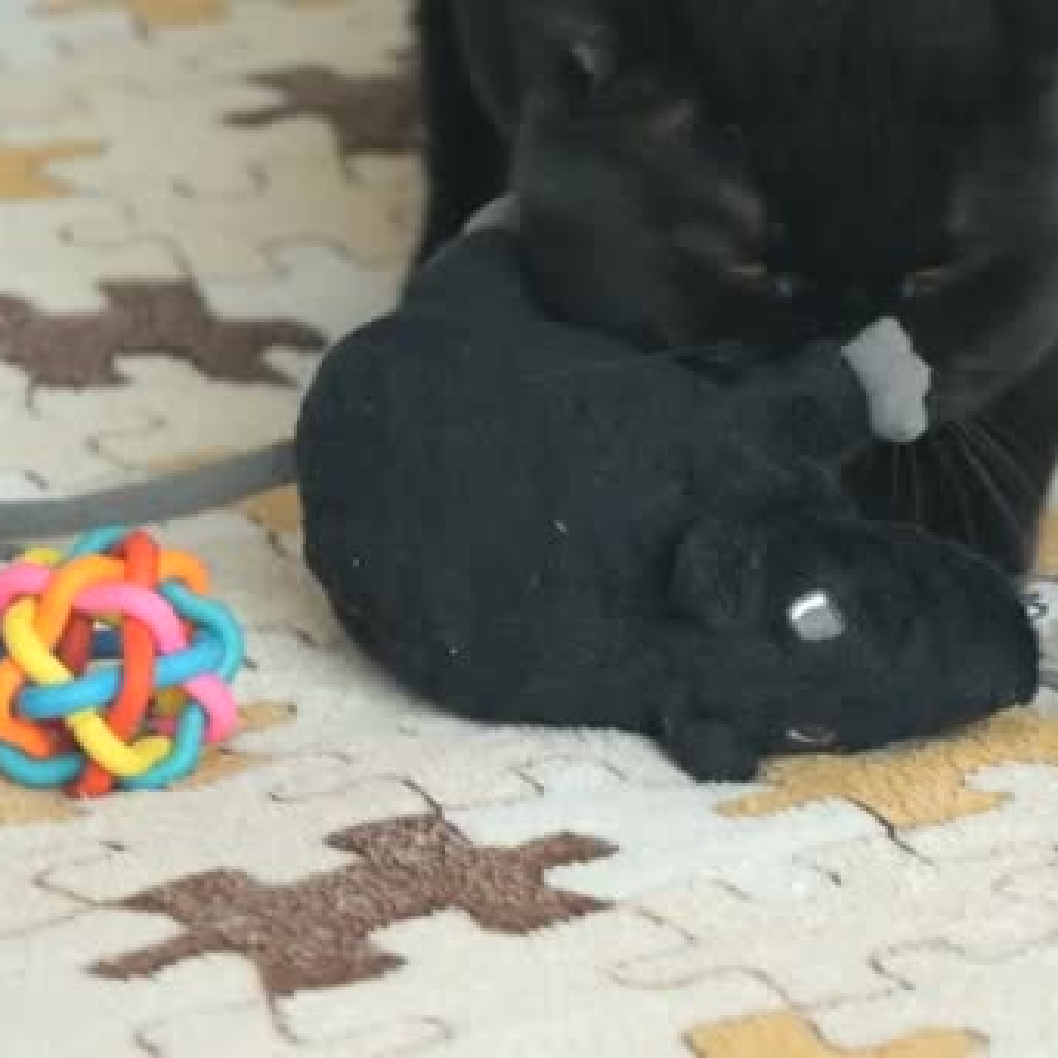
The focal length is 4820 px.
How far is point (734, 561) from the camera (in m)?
1.010
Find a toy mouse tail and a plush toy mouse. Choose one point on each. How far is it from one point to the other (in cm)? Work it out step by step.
Toy mouse tail: at (60, 511), depth ≈ 115.5 cm
Plush toy mouse: at (635, 533), depth ≈ 102.1 cm
Offset across the image ≈ 13.8 cm
Depth offset = 115.5 - 102.1 = 13.4 cm
Straight-line distance = √(offset across the image² + depth offset²) = √(13.8² + 13.4²) = 19.2 cm
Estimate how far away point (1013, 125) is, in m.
1.059
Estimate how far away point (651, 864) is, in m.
0.980
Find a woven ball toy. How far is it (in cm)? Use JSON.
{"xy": [103, 666], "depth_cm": 102.9}
